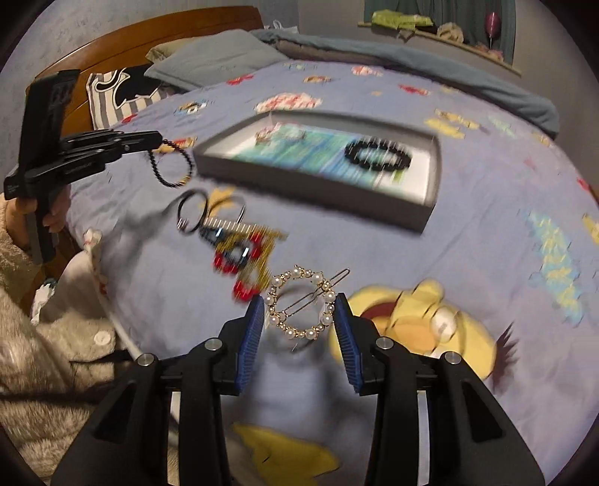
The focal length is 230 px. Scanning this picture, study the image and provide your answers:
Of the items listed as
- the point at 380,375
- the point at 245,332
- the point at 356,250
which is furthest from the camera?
the point at 356,250

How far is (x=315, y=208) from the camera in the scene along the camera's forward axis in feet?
0.718

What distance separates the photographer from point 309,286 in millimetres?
178

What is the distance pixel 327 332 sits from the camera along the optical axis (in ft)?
0.509

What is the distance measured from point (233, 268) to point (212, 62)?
3.408ft

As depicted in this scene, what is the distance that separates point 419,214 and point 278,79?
780 millimetres

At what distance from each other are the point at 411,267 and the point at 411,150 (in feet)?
0.704

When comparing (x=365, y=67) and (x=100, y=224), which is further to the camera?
(x=365, y=67)

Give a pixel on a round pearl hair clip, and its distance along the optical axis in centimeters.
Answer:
(301, 303), 17.1 centimeters

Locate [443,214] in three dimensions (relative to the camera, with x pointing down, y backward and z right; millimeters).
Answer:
(-31, -199, 149)

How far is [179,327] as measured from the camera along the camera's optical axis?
172 millimetres

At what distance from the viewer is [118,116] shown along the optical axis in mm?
644

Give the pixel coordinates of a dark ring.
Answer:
(193, 211)

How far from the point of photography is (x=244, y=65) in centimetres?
80.9

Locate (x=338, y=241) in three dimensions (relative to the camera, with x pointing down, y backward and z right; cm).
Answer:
(-0.4, -19.1, 3.6)

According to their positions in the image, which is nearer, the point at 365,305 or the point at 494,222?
the point at 365,305

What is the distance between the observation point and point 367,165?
0.843 ft

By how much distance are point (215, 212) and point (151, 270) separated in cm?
9.7

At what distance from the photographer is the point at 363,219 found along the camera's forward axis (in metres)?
0.200
